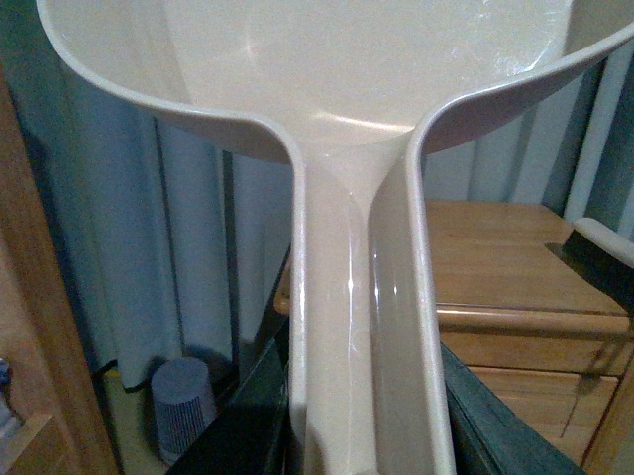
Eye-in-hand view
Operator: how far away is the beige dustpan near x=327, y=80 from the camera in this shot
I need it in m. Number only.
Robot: 0.173
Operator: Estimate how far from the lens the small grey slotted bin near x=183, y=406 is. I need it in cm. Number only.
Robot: 76.8
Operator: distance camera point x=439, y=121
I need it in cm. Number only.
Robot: 9.0
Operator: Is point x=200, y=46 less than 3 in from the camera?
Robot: no
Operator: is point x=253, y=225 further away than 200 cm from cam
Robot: no
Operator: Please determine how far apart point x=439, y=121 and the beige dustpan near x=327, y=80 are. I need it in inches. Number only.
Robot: 3.8
